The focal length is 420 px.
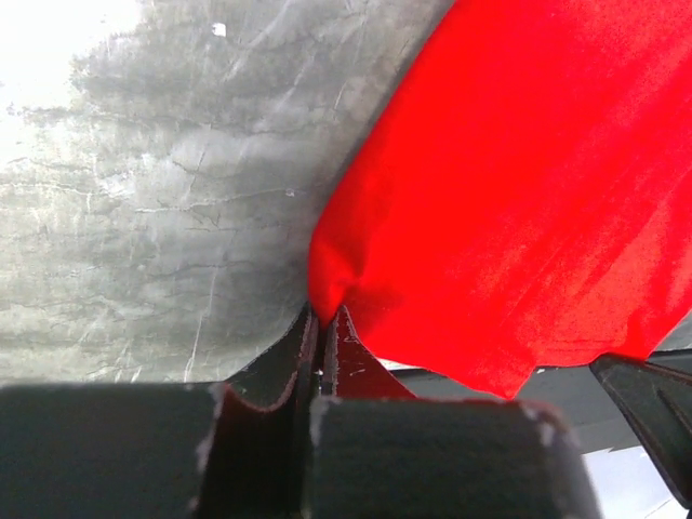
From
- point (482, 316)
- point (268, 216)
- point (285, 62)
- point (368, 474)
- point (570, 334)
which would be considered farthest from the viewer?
point (570, 334)

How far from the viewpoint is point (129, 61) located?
89 mm

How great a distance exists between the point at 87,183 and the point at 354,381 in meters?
0.079

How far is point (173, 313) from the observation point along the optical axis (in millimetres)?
132

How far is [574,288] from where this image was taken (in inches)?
6.98

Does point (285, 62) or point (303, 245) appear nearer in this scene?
point (285, 62)

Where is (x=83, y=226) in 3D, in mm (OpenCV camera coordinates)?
(-66, -9, 107)

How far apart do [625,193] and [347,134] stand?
11.3 centimetres

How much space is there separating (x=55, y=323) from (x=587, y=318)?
225 mm

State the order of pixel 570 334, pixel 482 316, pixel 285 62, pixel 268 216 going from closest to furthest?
pixel 285 62 < pixel 268 216 < pixel 482 316 < pixel 570 334

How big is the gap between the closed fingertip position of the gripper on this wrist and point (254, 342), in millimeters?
29

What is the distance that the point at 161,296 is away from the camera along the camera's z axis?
12.7 centimetres

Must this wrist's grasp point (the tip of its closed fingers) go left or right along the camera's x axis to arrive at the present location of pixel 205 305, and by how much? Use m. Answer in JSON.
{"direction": "left", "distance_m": 0.038}

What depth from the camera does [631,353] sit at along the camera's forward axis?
0.239m

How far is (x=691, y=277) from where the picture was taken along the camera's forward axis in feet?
0.671

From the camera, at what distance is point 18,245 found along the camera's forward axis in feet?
0.341

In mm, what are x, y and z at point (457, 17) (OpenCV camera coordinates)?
(29, -62, 106)

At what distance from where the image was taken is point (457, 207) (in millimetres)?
139

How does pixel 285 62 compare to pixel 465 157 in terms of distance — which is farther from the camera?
pixel 465 157

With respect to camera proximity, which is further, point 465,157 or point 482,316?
point 482,316

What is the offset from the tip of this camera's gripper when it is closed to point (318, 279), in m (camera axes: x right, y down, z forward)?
(-0.003, -0.012, -0.011)

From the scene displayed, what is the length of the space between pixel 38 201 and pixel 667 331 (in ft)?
0.927

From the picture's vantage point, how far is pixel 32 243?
105 mm

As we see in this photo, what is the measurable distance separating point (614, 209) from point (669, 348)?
19.3 centimetres

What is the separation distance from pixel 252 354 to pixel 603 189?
142 mm

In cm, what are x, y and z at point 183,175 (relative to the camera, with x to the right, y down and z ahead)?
(-4.1, -2.2, 10.7)

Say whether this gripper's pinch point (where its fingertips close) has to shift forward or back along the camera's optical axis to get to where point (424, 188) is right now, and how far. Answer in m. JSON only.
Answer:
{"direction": "back", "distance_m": 0.019}
